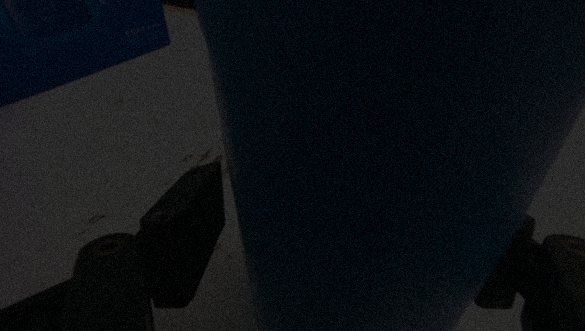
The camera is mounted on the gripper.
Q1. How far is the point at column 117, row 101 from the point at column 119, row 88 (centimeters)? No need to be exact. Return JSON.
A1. {"answer_cm": 3}

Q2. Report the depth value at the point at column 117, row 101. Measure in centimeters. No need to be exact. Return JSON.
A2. {"answer_cm": 27}

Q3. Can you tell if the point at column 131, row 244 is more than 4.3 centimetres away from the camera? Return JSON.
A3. {"answer": true}

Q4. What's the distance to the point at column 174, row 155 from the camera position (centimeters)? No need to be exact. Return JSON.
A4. {"answer_cm": 22}

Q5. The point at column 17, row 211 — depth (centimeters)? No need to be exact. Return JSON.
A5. {"answer_cm": 18}

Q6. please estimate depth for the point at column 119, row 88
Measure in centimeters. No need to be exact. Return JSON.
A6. {"answer_cm": 29}

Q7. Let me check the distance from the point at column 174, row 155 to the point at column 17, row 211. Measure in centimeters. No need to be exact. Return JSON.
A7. {"answer_cm": 9}

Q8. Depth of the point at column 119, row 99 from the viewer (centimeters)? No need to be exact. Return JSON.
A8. {"answer_cm": 28}

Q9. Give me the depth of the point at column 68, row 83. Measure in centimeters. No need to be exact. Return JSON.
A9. {"answer_cm": 30}

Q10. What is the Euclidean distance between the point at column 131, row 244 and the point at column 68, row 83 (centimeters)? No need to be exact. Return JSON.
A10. {"answer_cm": 32}

